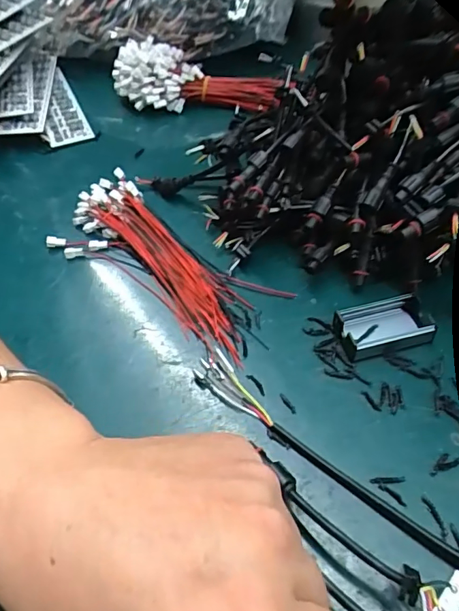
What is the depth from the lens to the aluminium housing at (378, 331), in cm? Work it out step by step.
Opposite edges: (339, 337), (429, 315)
Real span across the line of sight ≈ 5.5 cm
Span in the image = √((429 - 339)² + (337 - 315)²) = 93 px
Focal length ≈ 490 px
Depth = focal length · real span / span in the image = 490 · 5.5 / 93 = 29.0 cm
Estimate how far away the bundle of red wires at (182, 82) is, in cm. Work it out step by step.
Opposite edges: (118, 50), (278, 103)
Real span across the line of sight ≈ 16.3 cm
Span in the image = √((278 - 118)² + (103 - 50)²) = 169 px
Depth = focal length · real span / span in the image = 490 · 16.3 / 169 = 47.3 cm
